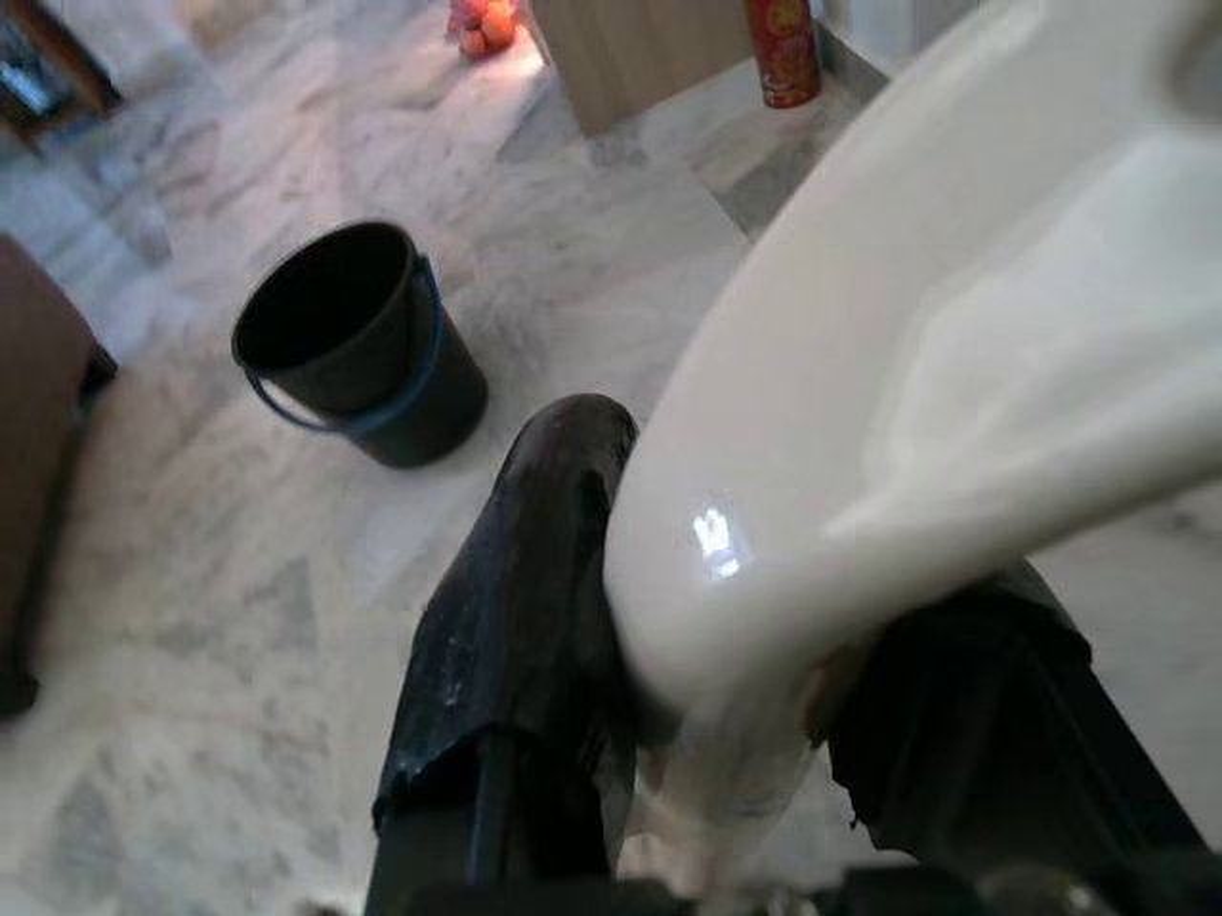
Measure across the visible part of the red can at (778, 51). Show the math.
Physical size ~ 9.4 cm
Opposite edges: (756, 55), (815, 47)
Size in pixels = sqrt((815 - 756)**2 + (55 - 47)**2) = 60 px
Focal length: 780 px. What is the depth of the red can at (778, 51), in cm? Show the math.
Depth = focal length * physical size / size in pixels = 780 * 9.4 / 60 = 122.2 cm
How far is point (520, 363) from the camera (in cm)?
119.7
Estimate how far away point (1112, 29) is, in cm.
5.5
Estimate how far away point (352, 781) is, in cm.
91.1
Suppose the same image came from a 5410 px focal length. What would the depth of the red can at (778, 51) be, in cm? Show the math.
Depth = focal length * physical size / size in pixels = 5410 * 9.4 / 60 = 847.6 cm
